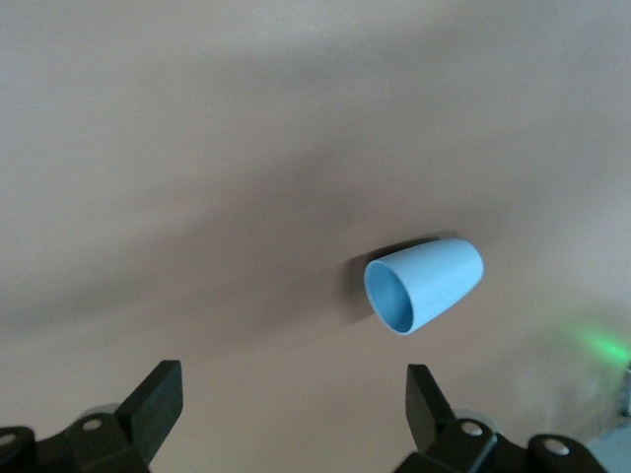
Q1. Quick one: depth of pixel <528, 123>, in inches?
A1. Approximately 16.8 inches.

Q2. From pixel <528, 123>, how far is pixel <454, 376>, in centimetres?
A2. Approximately 34.5 centimetres.

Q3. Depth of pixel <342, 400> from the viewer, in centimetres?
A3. Approximately 45.8 centimetres.

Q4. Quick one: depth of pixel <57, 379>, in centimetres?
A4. Approximately 31.0 centimetres.

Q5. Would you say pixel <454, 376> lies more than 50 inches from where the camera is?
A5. No.

